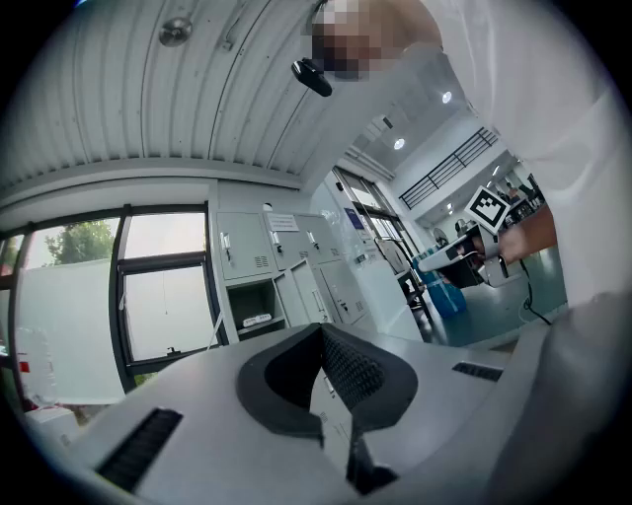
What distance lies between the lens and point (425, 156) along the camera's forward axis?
2.68 meters

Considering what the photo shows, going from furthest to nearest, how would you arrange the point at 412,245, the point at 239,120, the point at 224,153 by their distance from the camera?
the point at 412,245, the point at 224,153, the point at 239,120

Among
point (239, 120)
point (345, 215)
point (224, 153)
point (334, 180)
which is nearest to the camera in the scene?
point (239, 120)

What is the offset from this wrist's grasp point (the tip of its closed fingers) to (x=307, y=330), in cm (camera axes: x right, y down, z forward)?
(-1.4, 0.1, -1.6)

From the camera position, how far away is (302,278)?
0.69 m

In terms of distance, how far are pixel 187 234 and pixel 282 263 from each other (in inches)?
48.42

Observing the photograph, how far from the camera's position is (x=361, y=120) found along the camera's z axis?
120.4 cm

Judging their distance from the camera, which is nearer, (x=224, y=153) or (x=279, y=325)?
(x=279, y=325)

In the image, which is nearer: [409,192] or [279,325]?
[279,325]

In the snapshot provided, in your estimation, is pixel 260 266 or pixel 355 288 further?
pixel 355 288

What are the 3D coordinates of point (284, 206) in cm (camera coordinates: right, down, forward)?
(-40.9, -57.1, 183.7)

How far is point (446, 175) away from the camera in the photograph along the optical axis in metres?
2.47

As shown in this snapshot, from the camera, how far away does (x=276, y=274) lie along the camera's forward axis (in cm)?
80.2

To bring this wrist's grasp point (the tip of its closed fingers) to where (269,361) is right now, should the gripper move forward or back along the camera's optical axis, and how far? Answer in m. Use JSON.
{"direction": "back", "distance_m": 0.051}

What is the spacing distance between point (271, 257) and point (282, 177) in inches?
59.65

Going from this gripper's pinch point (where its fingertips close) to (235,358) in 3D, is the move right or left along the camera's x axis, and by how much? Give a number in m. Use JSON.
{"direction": "left", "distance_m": 0.048}

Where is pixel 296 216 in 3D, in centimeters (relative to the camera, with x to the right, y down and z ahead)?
(-15.7, -27.0, 113.3)

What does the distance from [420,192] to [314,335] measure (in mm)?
4107

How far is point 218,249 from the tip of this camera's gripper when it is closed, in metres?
0.78

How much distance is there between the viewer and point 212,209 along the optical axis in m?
1.25

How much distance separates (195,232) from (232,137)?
3.559ft

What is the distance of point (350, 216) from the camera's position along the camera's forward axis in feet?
7.28

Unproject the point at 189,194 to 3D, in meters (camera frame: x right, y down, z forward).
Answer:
(-1.345, -0.595, 1.228)

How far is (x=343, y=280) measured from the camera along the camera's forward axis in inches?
42.47

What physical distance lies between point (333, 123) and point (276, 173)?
96.1 cm

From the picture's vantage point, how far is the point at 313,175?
1877 mm

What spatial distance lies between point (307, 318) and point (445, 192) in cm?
386.2
